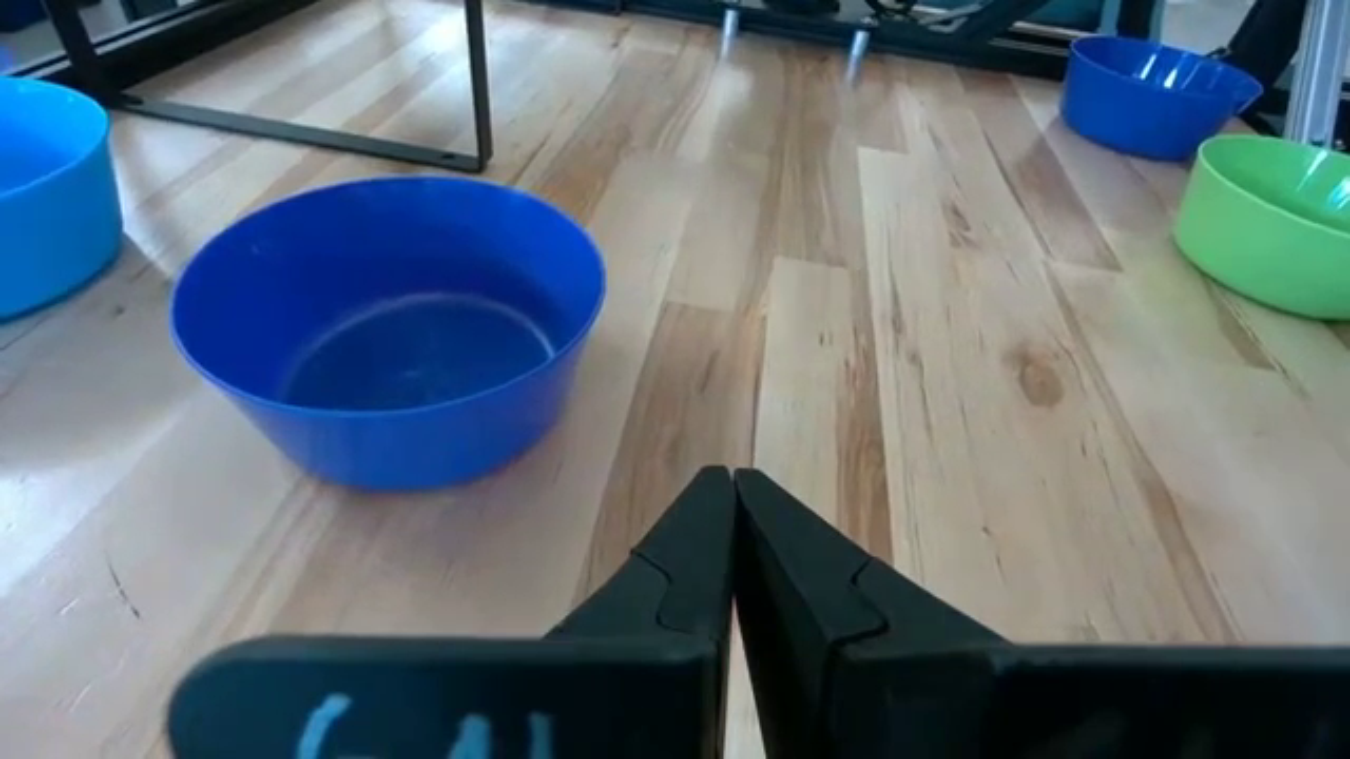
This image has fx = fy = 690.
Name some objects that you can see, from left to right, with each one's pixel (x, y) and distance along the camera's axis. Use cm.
- blue bowl: [60, 205], 22.2 cm
- blue bowl: [410, 332], 24.2 cm
- black metal frame: [994, 43], 52.8 cm
- blue bowl: [1127, 95], 41.5 cm
- green bowl: [1266, 218], 29.5 cm

